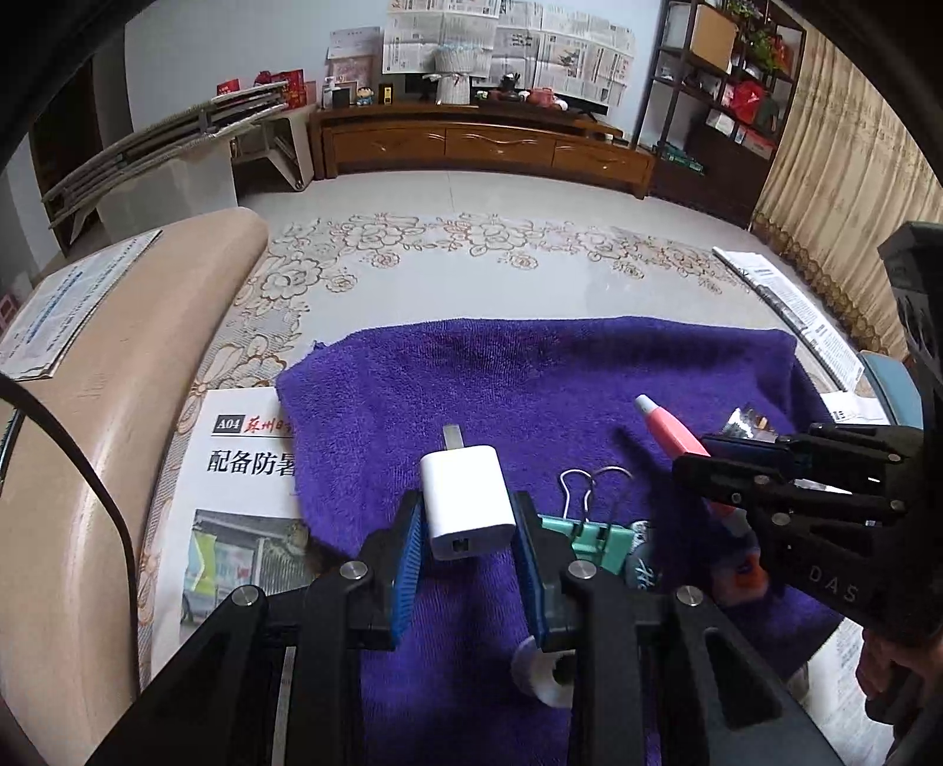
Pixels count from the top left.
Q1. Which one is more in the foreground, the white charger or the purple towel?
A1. The white charger.

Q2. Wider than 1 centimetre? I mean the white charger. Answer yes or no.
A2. Yes.

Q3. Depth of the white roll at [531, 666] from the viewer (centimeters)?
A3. ~9.3 centimetres.

